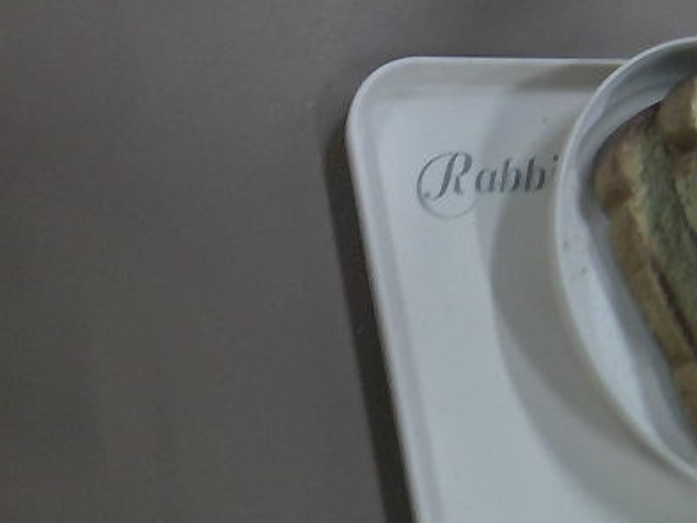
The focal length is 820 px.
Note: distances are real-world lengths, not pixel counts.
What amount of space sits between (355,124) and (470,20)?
0.08 meters

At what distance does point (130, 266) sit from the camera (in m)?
0.28

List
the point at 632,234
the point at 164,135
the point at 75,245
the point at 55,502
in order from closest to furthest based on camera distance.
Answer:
the point at 55,502 < the point at 75,245 < the point at 164,135 < the point at 632,234

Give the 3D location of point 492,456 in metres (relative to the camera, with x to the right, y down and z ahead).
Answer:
(0.053, 0.073, 0.308)

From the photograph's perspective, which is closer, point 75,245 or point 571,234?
point 75,245

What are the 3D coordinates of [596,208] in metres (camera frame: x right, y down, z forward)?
(0.103, -0.022, 0.351)

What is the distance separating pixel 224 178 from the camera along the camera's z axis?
11.96 inches

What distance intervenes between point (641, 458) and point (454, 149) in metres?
0.14

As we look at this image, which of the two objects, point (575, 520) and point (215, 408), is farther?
point (575, 520)

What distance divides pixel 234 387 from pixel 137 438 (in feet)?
0.12

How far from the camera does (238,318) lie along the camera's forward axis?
29.1cm

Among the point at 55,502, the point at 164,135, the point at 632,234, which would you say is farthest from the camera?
the point at 632,234

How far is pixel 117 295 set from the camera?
0.916 feet

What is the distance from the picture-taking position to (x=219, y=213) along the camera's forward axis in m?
0.30

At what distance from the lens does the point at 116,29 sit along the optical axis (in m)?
0.30

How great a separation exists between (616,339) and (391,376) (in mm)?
101

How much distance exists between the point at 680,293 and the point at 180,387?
0.20 metres

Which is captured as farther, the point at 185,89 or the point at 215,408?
the point at 185,89

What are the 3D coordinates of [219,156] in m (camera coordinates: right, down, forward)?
(-0.048, -0.039, 0.305)

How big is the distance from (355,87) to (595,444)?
0.17 metres

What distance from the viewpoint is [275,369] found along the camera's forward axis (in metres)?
0.29

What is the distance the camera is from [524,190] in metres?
0.35

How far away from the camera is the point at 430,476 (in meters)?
0.30
